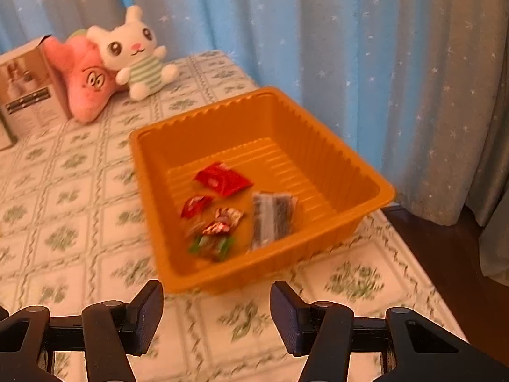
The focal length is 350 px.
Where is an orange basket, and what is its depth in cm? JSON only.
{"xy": [260, 133], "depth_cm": 49.1}
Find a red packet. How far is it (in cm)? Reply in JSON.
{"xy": [218, 175], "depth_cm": 41.5}
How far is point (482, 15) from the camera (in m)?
0.65
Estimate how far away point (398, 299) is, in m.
0.28
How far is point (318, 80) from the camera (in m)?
0.93
